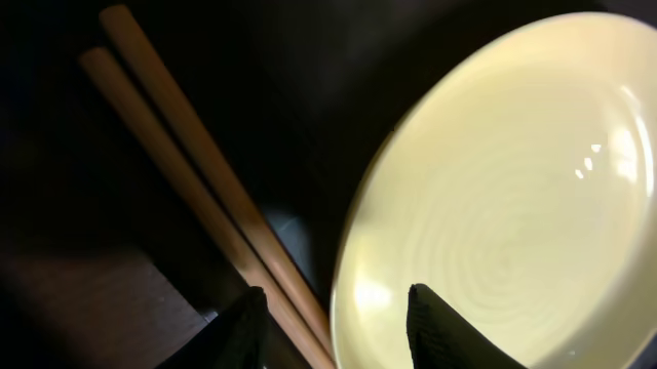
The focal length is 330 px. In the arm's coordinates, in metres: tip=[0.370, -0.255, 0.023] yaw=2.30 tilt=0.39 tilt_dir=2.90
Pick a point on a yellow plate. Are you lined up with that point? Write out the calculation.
Yellow plate: pixel (503, 210)
Going straight down, the gripper lands at: (303, 259)
Error right in the image ≈ 0.089 m
Error up in the image ≈ 0.011 m
Image right, in the arm's axes = (cos(yaw), sin(yaw)) = (cos(2.30), sin(2.30)) = (-0.666, 0.746)
Image up, in the arm's axes = (-sin(yaw), cos(yaw)) = (-0.746, -0.666)
Move = error right · image right + error up · image up = 0.089 · (-0.666, 0.746) + 0.011 · (-0.746, -0.666) = (-0.067, 0.059) m
Target = tip + move = (0.370, -0.255) + (-0.067, 0.059) = (0.303, -0.196) m
Length of the move = √((-0.067)² + 0.059²) = 0.089 m
Lined up (within 0.02 m)? 0.089 ≥ 0.02, so no
